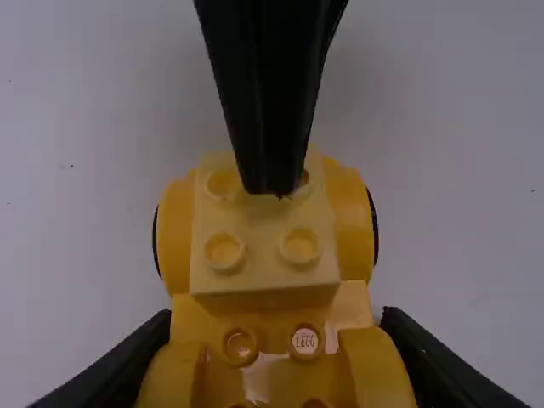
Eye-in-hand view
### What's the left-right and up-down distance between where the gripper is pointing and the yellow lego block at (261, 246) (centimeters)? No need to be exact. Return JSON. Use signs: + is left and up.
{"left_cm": 0, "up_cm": 3}

